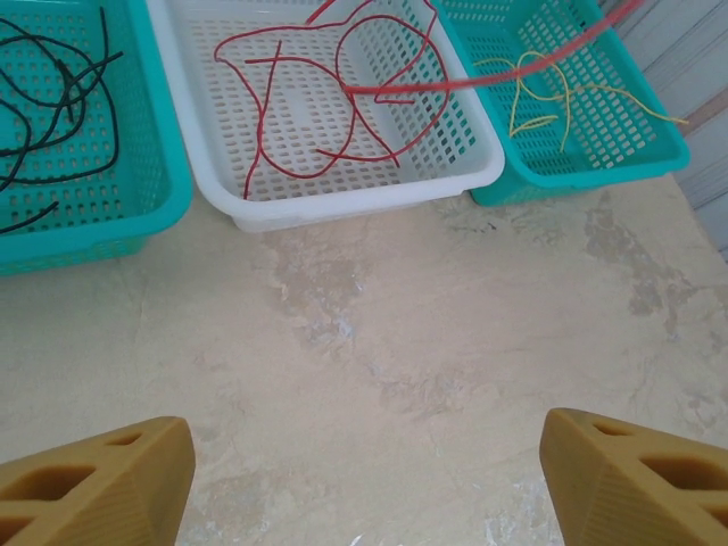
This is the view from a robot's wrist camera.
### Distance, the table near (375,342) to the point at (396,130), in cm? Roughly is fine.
24

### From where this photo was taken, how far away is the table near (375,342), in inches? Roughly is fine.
16

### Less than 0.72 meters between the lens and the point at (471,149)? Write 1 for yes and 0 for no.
1

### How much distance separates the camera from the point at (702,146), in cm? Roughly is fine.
68

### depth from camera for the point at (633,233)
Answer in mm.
574

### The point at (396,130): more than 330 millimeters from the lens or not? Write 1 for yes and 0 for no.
1

